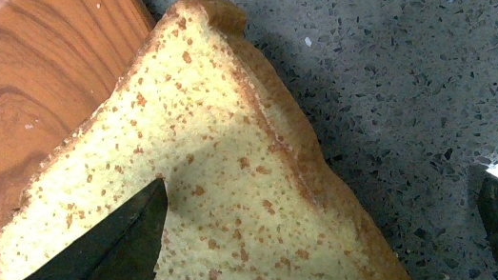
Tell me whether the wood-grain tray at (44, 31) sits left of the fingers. yes
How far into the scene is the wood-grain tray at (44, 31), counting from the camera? 160 mm
